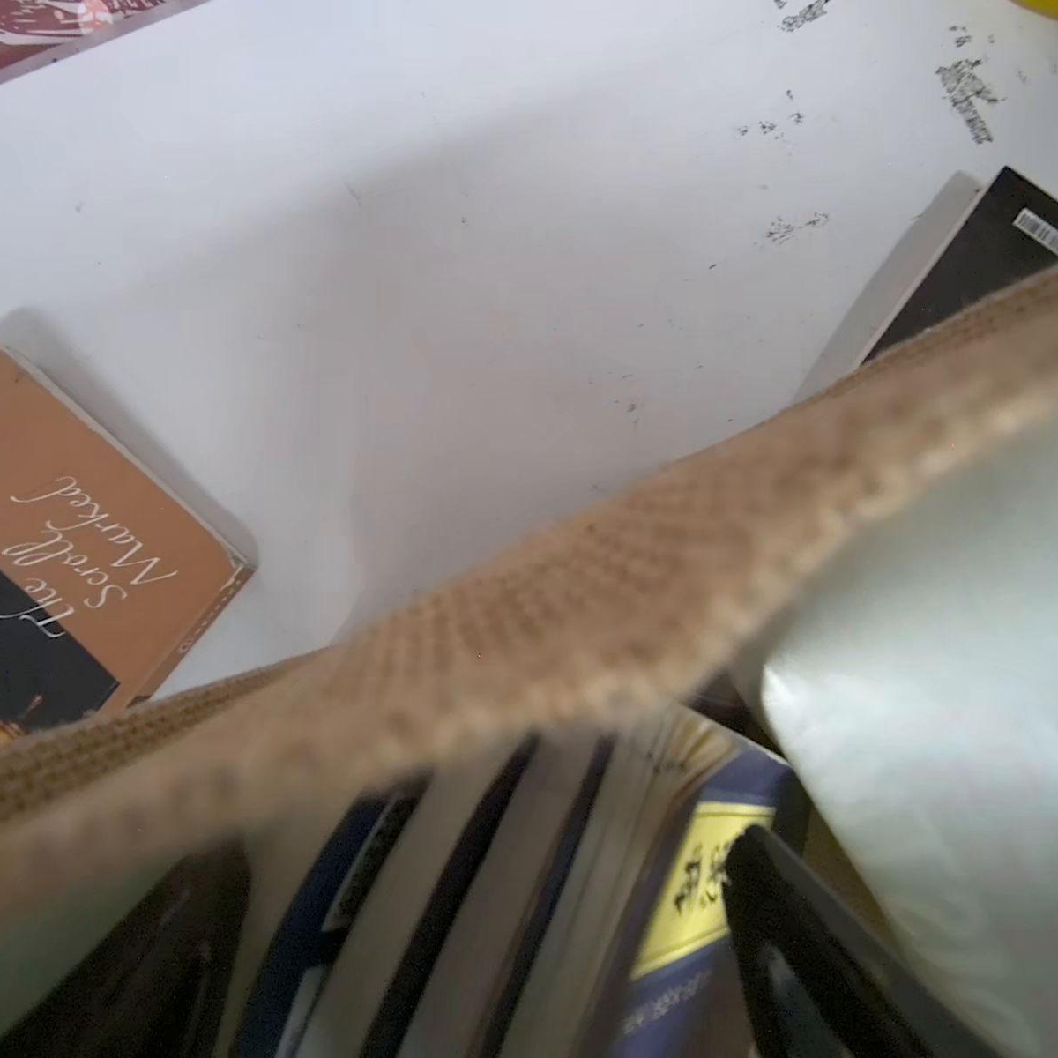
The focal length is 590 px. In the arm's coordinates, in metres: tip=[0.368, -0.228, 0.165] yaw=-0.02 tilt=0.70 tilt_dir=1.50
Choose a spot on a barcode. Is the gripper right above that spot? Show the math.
Barcode: at (1032, 226)
Going straight down, the gripper lands at: (470, 737)
Offset right in the picture ~ 0.255 m
Offset up in the picture ~ 0.209 m
Picture right, in the arm's axes = (cos(yaw), sin(yaw)) = (cos(-0.02), sin(-0.02)) = (1.000, -0.020)
Picture up, in the arm's axes = (-sin(yaw), cos(yaw)) = (0.020, 1.000)
Move = offset right * picture right + offset up * picture up = 0.255 * (1.000, -0.020) + 0.209 * (0.020, 1.000) = (0.259, 0.204) m
Goal = tip + move = (0.368, -0.228) + (0.259, 0.204) = (0.627, -0.024) m
Distance to move = sqrt(0.259**2 + 0.204**2) = 0.330 m
Lined up (within 0.02 m)? 0.330 >= 0.02, so no
